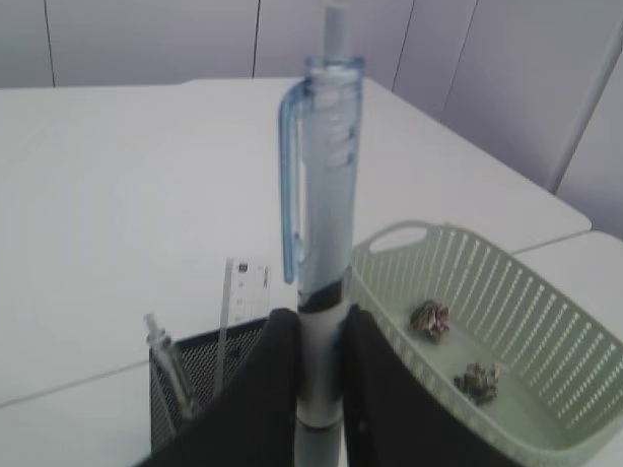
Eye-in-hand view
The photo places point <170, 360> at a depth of 27.2 cm.
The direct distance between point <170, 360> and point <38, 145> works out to 51.0 cm.
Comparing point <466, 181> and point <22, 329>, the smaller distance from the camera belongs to point <22, 329>.
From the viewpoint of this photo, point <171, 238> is 53.8 cm away.
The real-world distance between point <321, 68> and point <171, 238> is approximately 47.5 cm.
